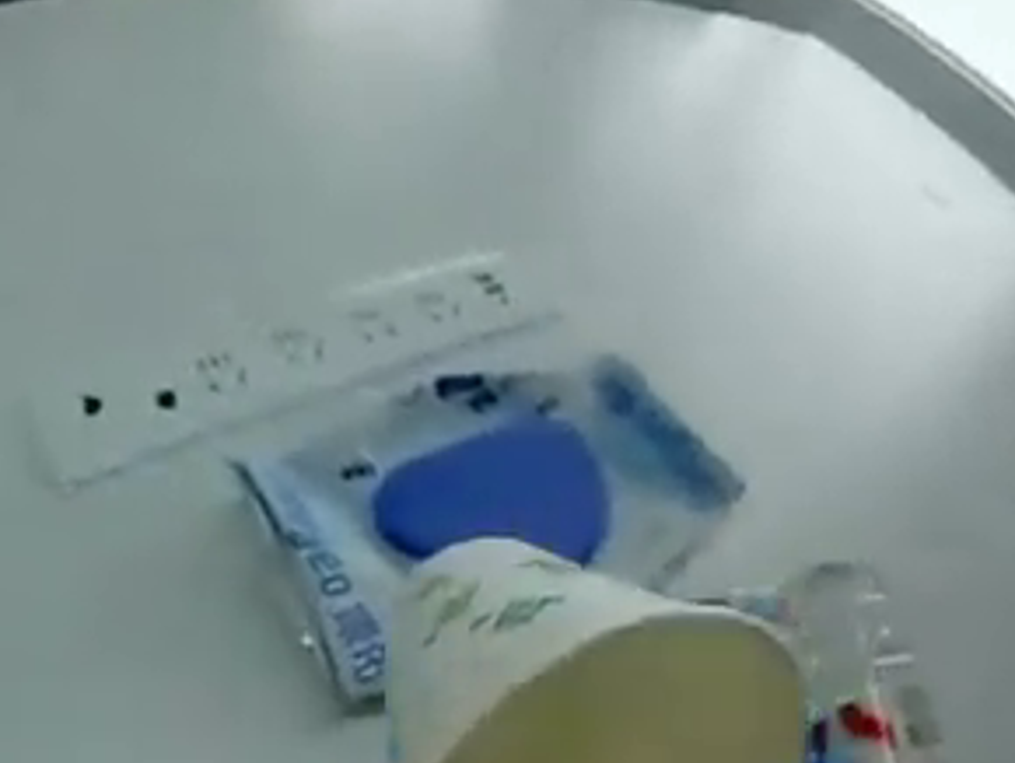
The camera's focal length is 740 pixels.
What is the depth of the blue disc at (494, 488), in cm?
31.9
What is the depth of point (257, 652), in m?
0.26
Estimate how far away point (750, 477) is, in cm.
36.4
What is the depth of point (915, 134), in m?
0.94
